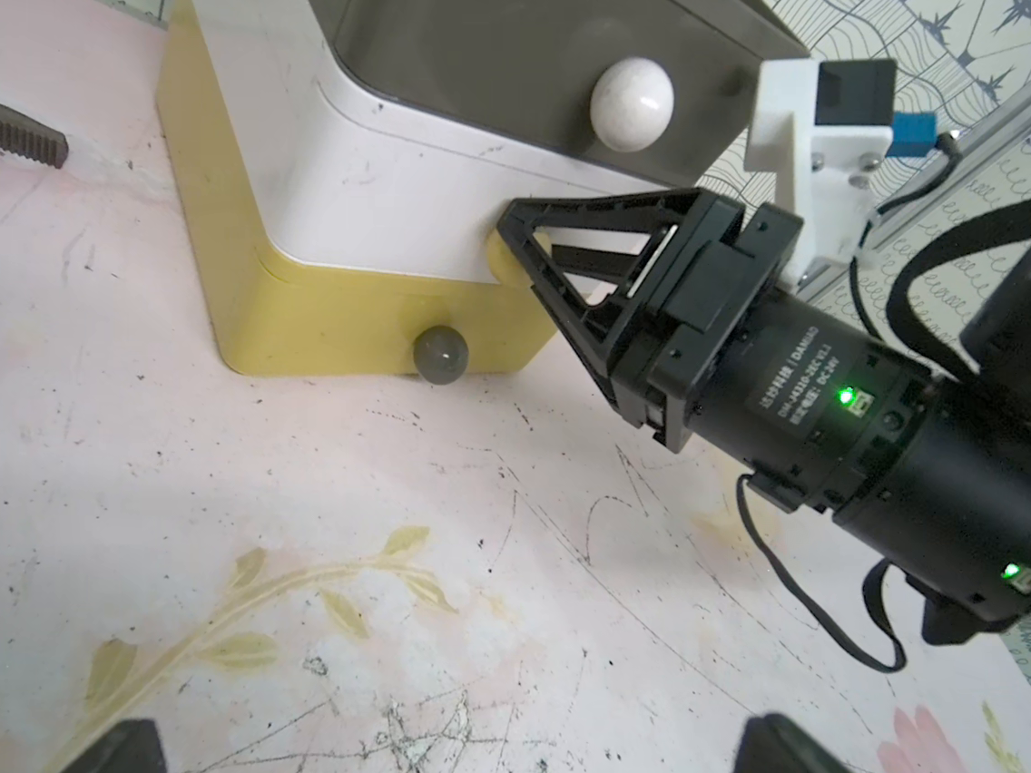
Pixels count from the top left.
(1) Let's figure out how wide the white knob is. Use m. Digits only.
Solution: 0.028
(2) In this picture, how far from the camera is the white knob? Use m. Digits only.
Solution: 0.210
